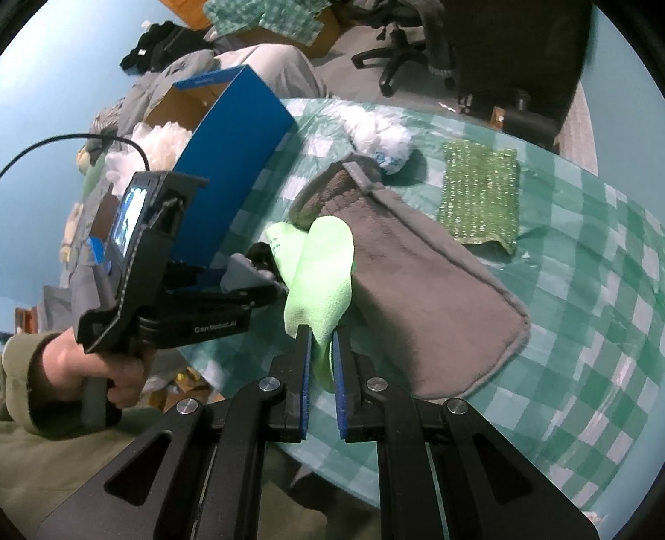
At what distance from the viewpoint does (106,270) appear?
0.430 feet

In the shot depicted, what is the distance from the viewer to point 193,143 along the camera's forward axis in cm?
21.1

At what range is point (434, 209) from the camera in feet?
0.721

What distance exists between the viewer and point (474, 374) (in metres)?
0.165

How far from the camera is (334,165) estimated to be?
0.598 feet

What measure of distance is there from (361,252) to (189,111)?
41.7cm

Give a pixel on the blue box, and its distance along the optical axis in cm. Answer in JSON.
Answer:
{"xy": [232, 163], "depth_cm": 26.4}

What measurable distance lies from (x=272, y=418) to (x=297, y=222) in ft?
0.514

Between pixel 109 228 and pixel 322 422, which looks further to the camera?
pixel 109 228

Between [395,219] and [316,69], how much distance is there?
1.697 metres

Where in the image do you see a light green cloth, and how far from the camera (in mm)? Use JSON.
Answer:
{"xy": [324, 282], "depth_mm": 126}

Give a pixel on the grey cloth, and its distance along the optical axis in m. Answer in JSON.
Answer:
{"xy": [240, 269], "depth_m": 0.224}

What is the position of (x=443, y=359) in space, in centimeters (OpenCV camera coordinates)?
(8.0, 6.4, 16.9)

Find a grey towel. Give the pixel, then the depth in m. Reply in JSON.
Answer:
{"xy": [415, 299], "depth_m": 0.179}

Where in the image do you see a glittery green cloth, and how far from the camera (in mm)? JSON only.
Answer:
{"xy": [479, 197], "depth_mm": 192}

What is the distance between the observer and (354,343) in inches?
8.73

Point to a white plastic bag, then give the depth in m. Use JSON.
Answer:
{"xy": [377, 133], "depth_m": 0.211}

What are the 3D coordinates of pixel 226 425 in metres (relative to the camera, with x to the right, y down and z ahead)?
(-0.029, 0.043, 0.059)

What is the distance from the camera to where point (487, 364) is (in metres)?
0.163

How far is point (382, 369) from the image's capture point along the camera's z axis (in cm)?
20.6

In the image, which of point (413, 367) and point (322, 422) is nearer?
point (413, 367)

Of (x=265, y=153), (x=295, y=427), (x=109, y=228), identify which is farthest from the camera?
(x=109, y=228)

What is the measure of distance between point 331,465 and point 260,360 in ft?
0.425
